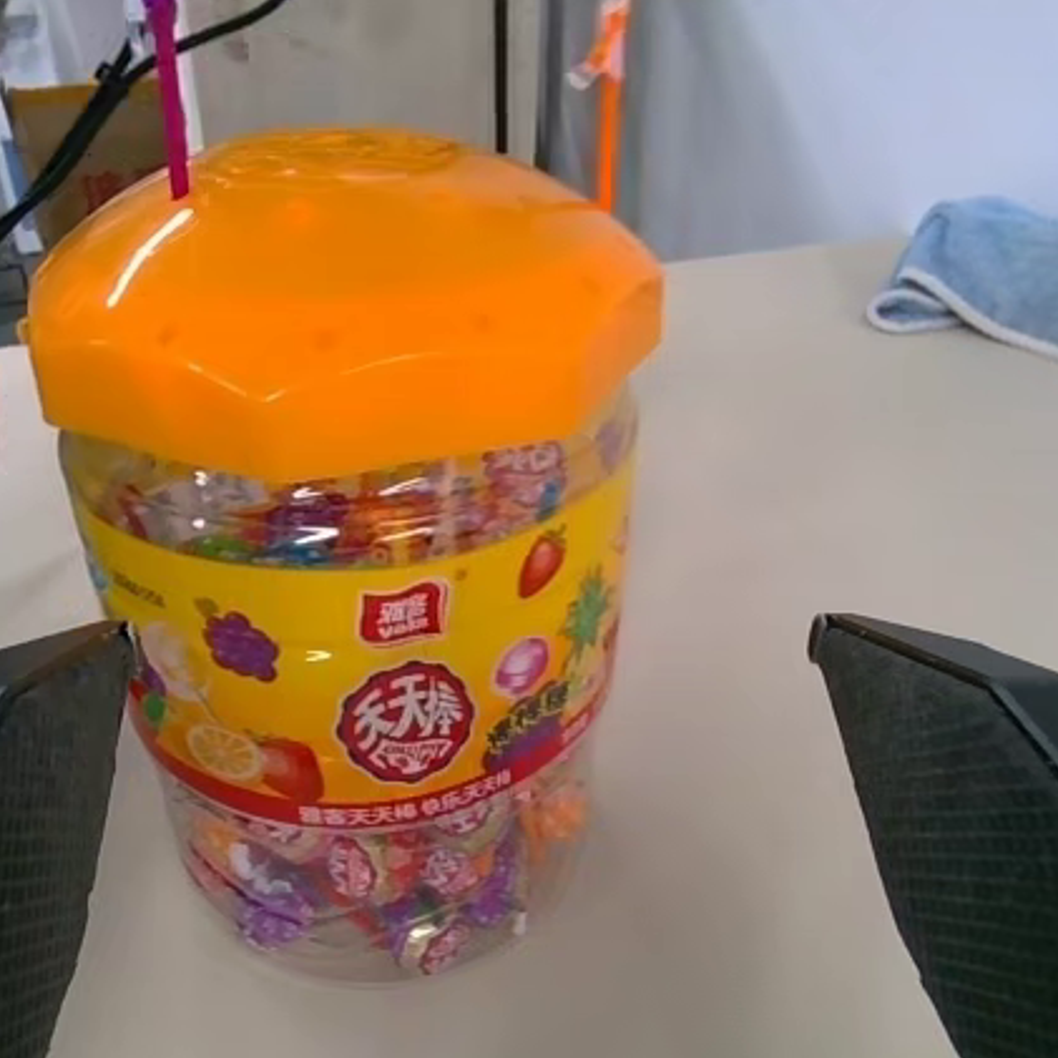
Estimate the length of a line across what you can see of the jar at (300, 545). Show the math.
True size ≈ 12.4 cm
Endpoints: (75, 515), (621, 589)
Apparent size = √((621 - 75)² + (589 - 515)²) = 551 px
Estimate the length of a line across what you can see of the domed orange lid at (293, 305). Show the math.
True size ≈ 12.8 cm
Endpoints: (29, 340), (652, 259)
Apparent size = √((652 - 29)² + (340 - 259)²) = 628 px
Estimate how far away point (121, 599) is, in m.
0.209
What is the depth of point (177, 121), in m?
0.199
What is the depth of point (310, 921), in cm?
25.0
